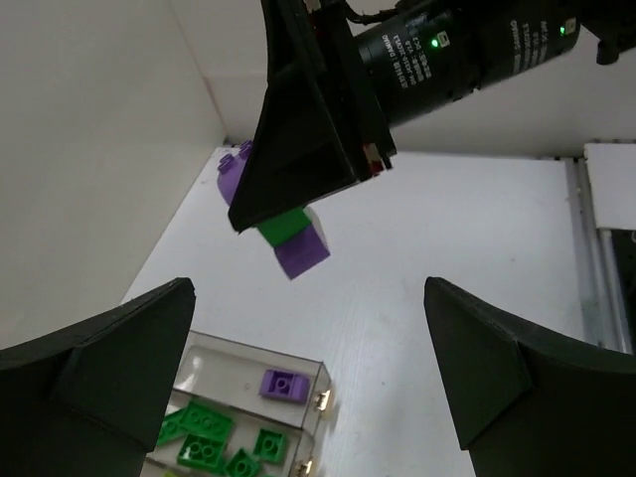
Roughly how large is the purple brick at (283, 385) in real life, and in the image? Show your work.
Actual size: about 6.2 cm
Edges: (262, 381), (308, 390)
Size in pixels = sqrt((308 - 262)^2 + (390 - 381)^2) = 47 px
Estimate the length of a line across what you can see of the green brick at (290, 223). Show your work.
Actual size: about 3.0 cm
Edges: (264, 237), (307, 215)
Size in pixels = sqrt((307 - 264)^2 + (237 - 215)^2) = 48 px
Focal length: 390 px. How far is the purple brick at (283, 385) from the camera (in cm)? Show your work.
Distance from the camera = focal length * actual size / size in pixels = 390 * 6.2 / 47 = 51.4 cm
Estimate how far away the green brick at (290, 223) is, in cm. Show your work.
Distance from the camera = focal length * actual size / size in pixels = 390 * 3.0 / 48 = 24.4 cm
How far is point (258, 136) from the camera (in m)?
0.205
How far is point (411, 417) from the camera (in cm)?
47.1
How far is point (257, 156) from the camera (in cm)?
21.0
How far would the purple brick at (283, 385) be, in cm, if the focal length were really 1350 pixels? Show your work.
Distance from the camera = focal length * actual size / size in pixels = 1350 * 6.2 / 47 = 178.1 cm
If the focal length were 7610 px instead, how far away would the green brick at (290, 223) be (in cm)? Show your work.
Distance from the camera = focal length * actual size / size in pixels = 7610 * 3.0 / 48 = 475.6 cm
